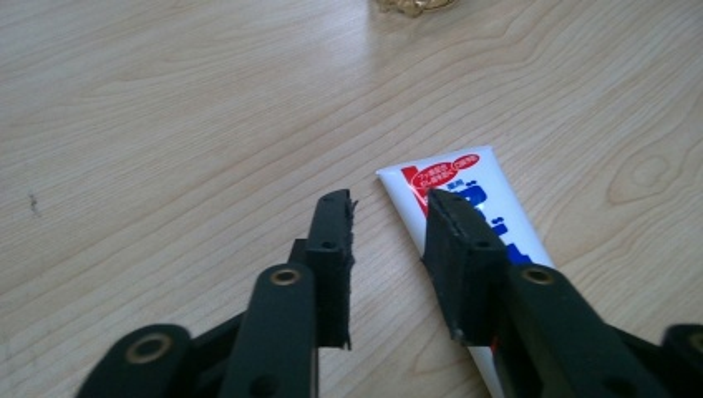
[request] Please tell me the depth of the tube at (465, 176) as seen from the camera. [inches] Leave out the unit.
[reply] 6.7
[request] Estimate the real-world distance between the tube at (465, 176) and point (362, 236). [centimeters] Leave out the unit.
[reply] 5.6
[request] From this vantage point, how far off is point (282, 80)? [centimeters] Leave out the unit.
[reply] 22.1
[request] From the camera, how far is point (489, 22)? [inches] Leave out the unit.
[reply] 9.5
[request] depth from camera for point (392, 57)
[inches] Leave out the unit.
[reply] 9.0
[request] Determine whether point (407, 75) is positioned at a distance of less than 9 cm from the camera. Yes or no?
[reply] no
